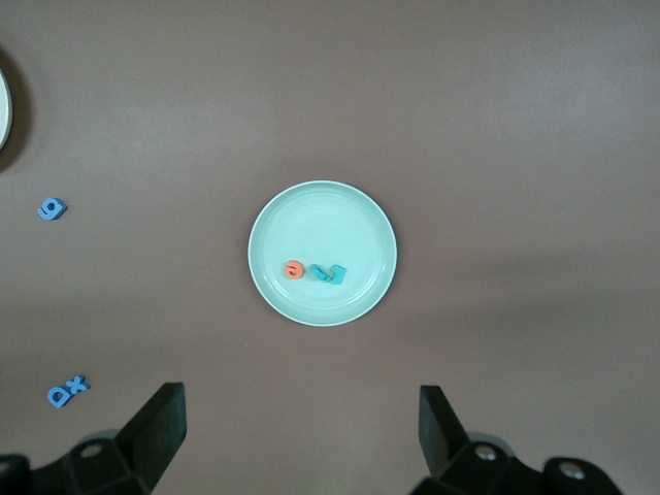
Do you know how wide the blue plate at <324, 224> is in millimeters? Return JSON. -> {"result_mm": 197}
Could you estimate how far the blue plate at <324, 224> is from the camera in millimeters? Return JSON. -> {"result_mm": 546}
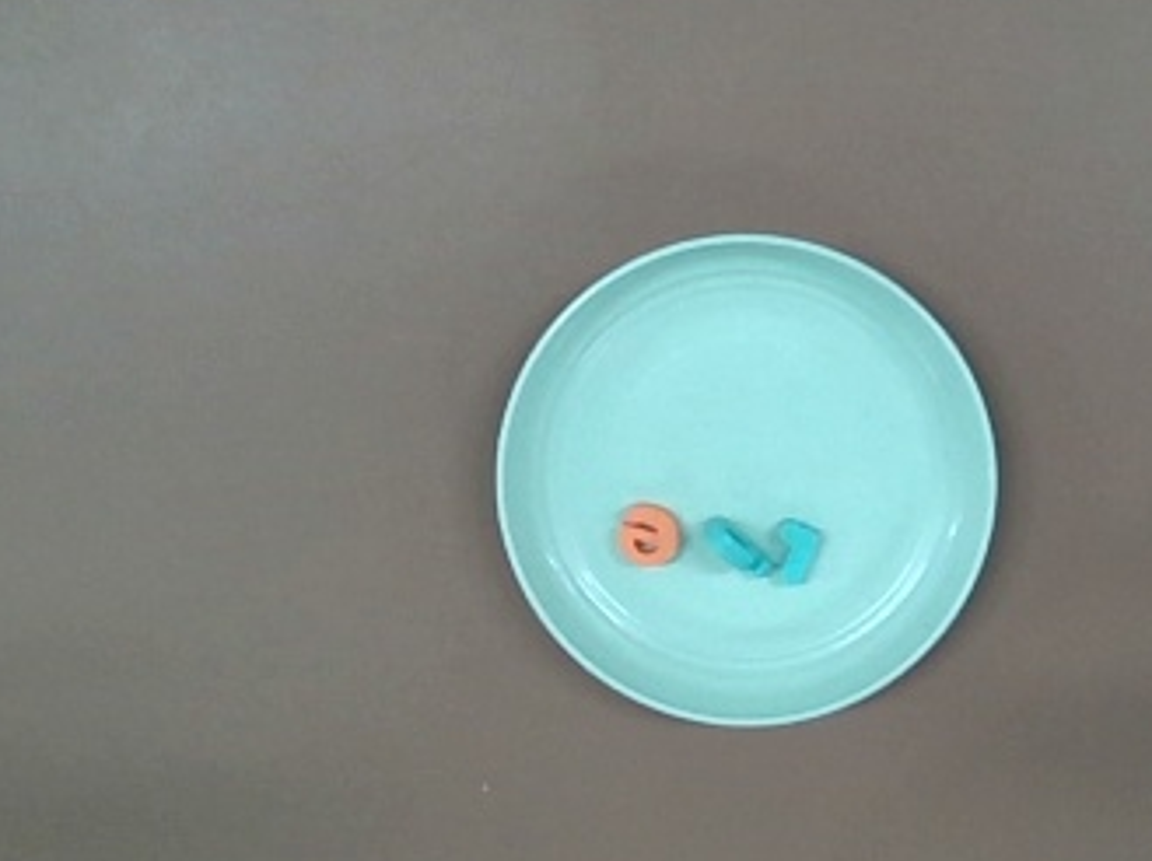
Do you know how wide the green plate at <744, 379> is in millimeters? Return JSON. -> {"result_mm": 198}
Could you estimate how far the green plate at <744, 379> is from the camera in millimeters? Return JSON. -> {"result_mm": 551}
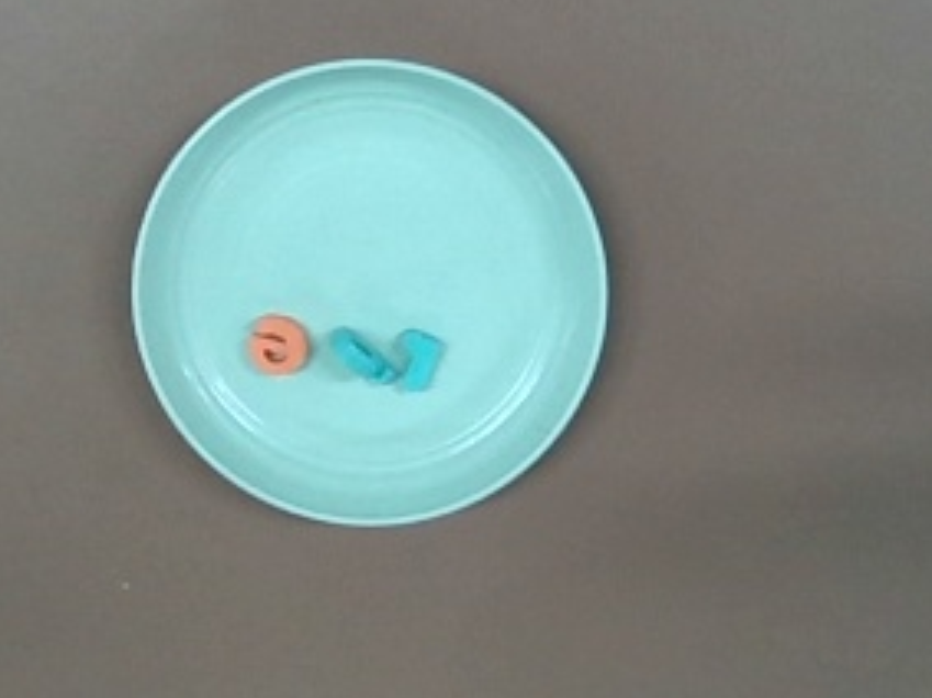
Could you estimate how far the blue plate at <383, 202> is from the camera in millimeters? Return JSON. -> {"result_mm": 545}
